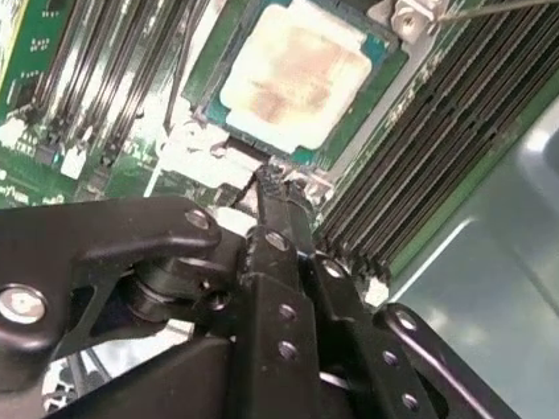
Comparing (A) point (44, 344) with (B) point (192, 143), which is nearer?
(A) point (44, 344)

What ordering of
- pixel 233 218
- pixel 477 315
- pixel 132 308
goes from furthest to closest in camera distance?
pixel 477 315 → pixel 233 218 → pixel 132 308

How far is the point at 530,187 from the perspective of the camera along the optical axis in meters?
0.201

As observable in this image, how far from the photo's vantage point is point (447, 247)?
0.742ft

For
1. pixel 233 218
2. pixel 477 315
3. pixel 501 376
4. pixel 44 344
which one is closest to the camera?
pixel 44 344

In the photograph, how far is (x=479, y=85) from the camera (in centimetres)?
19.9

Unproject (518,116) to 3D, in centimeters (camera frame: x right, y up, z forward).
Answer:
(9.0, 3.5, 20.8)

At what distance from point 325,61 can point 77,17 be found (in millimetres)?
85

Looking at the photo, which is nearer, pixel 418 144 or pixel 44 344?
pixel 44 344

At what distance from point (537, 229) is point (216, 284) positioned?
0.129 m

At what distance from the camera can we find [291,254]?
125 millimetres

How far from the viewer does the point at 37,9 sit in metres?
0.149

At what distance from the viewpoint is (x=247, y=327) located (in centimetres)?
8.4

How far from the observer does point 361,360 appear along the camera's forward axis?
0.092m

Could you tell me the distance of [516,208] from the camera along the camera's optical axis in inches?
7.95

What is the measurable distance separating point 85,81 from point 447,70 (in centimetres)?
13.0

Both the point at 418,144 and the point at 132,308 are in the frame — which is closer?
the point at 132,308

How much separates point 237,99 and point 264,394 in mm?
135

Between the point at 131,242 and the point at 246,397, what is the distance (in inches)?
1.55

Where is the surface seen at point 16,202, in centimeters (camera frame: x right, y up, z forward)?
(-10.9, 0.3, 21.0)

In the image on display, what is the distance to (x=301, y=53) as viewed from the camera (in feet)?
0.595

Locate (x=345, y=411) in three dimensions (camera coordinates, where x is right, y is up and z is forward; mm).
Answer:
(11, -33, 86)
